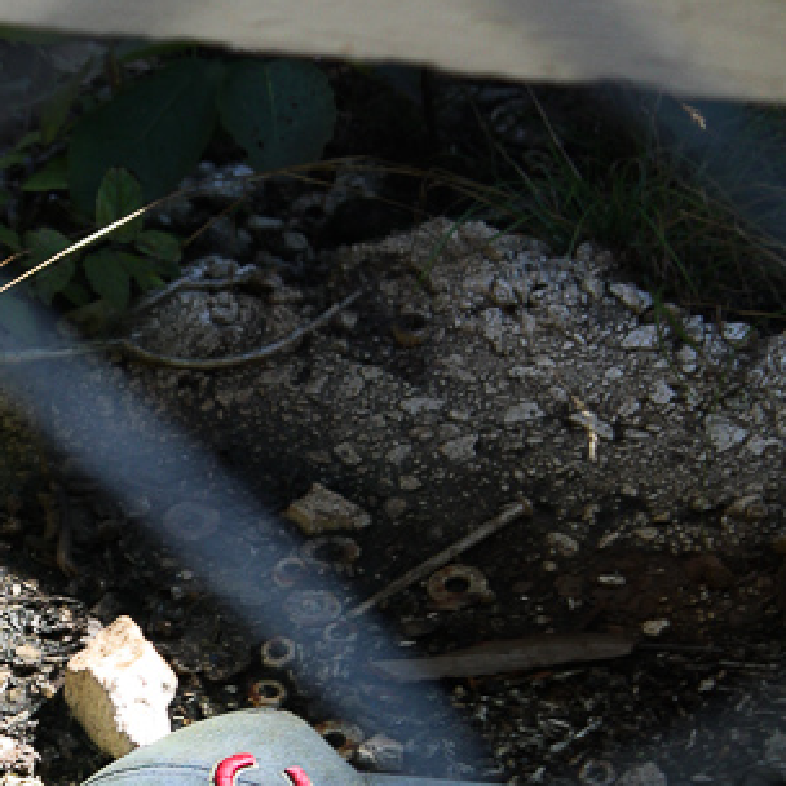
So how far is the small stone seen at 120,689 from the green leafy plant seen at 21,213? (in centimeters)

38

So how far is the twig seen at 508,658 from the point at 433,262? (in centimeters)

28

So how far is the point at 133,169 from the point at 321,626? (in centimeters)

31

what is distance of the twig seen at 508,658 to the camera
(in centimeters)

102

Which one's nearer, the green leafy plant seen at 21,213 or the small stone seen at 120,689?

small stone

